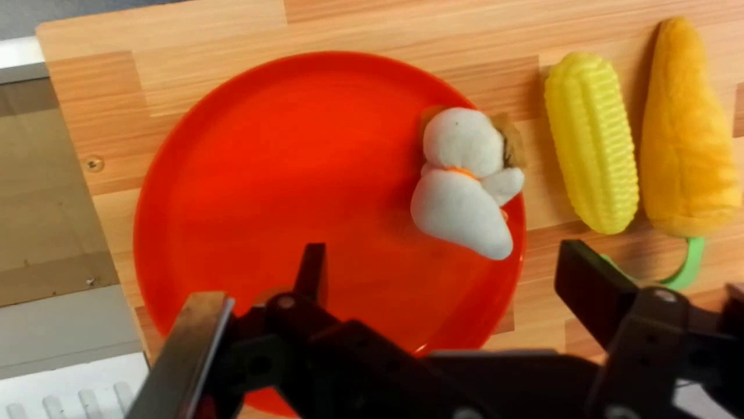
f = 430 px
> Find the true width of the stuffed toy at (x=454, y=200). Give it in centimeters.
4.8
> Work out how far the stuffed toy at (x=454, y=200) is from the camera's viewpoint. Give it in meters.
0.192
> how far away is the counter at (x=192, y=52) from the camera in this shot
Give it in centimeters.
19.8
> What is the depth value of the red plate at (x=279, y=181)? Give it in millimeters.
212
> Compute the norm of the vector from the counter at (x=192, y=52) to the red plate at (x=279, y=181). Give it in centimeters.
7.1
